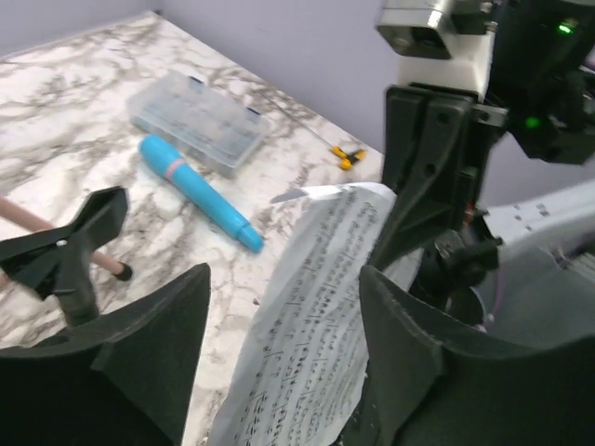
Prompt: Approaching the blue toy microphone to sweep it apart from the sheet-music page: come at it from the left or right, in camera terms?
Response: right

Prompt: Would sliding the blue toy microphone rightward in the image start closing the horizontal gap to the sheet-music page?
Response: yes

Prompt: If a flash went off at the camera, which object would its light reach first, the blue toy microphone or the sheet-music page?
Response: the sheet-music page

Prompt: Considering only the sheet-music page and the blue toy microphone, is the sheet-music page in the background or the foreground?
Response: the foreground

